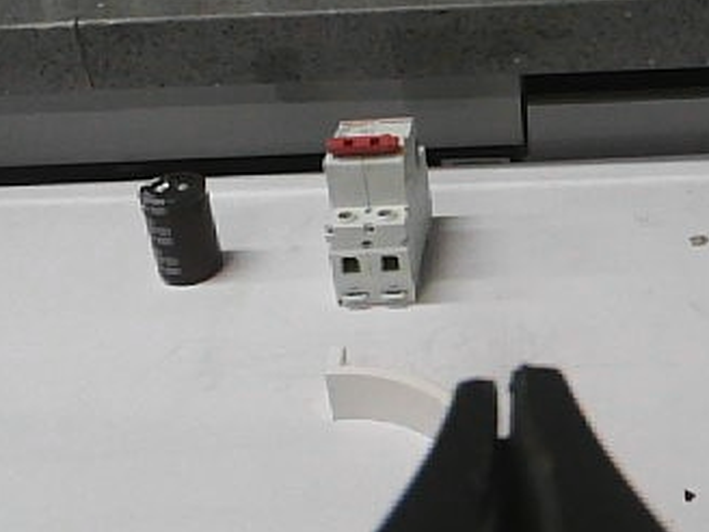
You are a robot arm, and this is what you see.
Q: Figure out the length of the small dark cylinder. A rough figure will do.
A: 0.05 m
